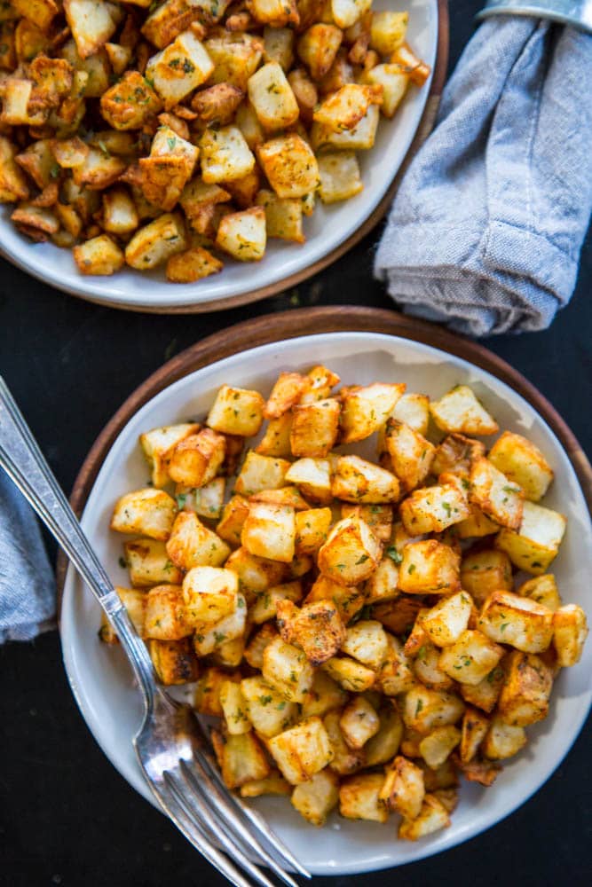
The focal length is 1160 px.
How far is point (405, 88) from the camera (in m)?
0.35
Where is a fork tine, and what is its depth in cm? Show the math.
Location: (254, 818)
Endpoints: (199, 751), (305, 877)
Size in the image = √((305 - 199)² + (877 - 751)²) = 165 px
Actual size ≈ 4.9 cm
Depth = focal length · actual size / size in the image = 1160 · 4.9 / 165 = 34.4 cm
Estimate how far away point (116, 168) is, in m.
0.34
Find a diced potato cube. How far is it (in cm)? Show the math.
Location: (517, 622)
Endpoints: (483, 608), (552, 637)
Size in the image = √((552 - 483)² + (637 - 608)²) = 75 px
Actual size ≈ 2.1 cm
Depth = focal length · actual size / size in the image = 1160 · 2.1 / 75 = 32.5 cm
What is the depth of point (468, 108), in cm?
34.1
